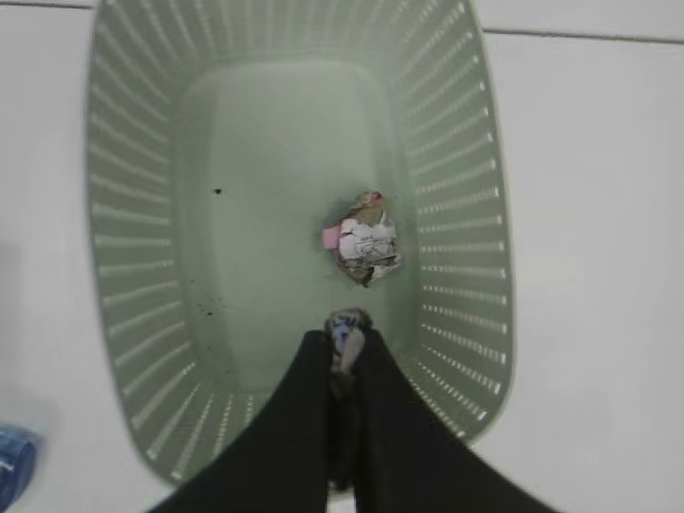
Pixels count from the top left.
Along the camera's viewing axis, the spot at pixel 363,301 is 292 millimetres out.
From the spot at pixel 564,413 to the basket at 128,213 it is 261 millimetres.
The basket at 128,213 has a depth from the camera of 225 millimetres.
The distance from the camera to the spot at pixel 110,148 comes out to 212 millimetres.
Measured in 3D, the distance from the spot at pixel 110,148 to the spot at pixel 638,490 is 340 millimetres.
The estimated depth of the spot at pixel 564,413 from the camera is 308 millimetres.
